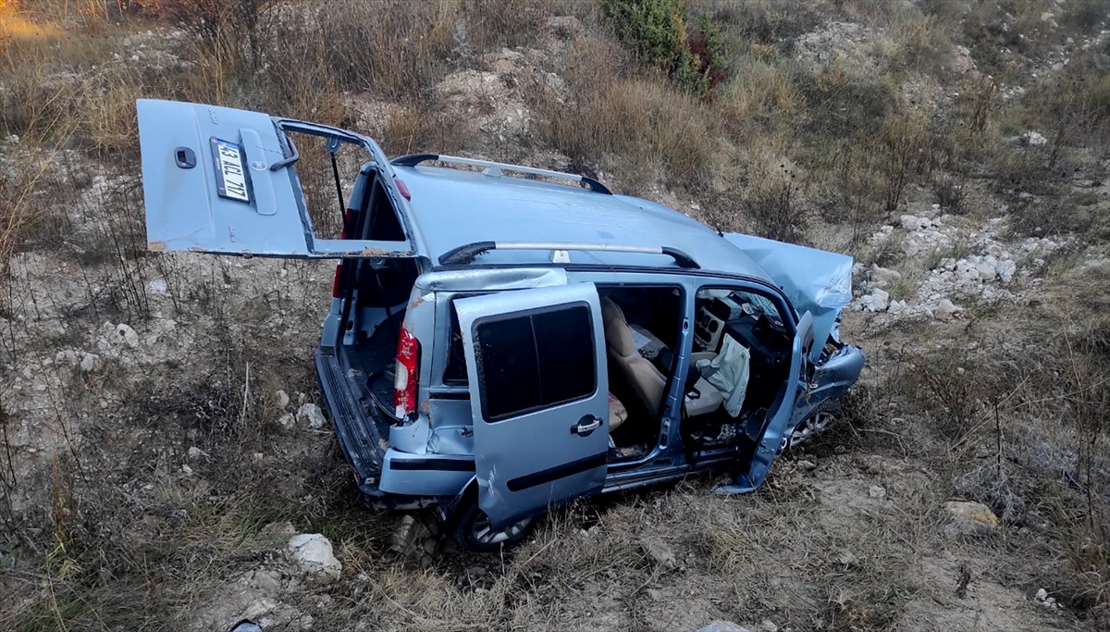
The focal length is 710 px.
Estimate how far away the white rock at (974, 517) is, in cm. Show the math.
Opposite edges: (949, 517), (997, 517)
Physical size ≈ 28.3 cm
Size in pixels = 997 - 949 = 48 px
Distance = focal length · physical size / size in pixels = 710 · 28.3 / 48 = 418.6 cm
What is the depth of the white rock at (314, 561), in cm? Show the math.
Opposite edges: (290, 539), (340, 577)
Physical size ≈ 31.4 cm
Size in pixels = √((340 - 290)² + (577 - 539)²) = 63 px
Distance = focal length · physical size / size in pixels = 710 · 31.4 / 63 = 353.9 cm
